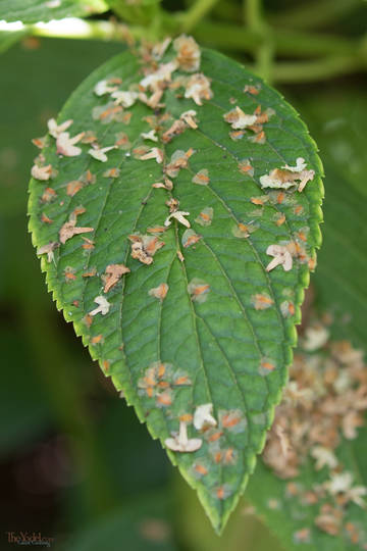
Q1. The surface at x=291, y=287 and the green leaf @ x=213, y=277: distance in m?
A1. 0.019 m

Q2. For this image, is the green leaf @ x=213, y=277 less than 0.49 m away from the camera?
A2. yep

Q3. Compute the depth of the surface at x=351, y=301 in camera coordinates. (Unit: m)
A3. 0.333 m

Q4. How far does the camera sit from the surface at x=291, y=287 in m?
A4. 0.253 m

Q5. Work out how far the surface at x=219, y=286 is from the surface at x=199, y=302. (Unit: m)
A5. 0.007 m

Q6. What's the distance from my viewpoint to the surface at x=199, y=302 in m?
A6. 0.254 m

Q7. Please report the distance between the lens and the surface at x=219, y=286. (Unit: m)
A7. 0.255 m

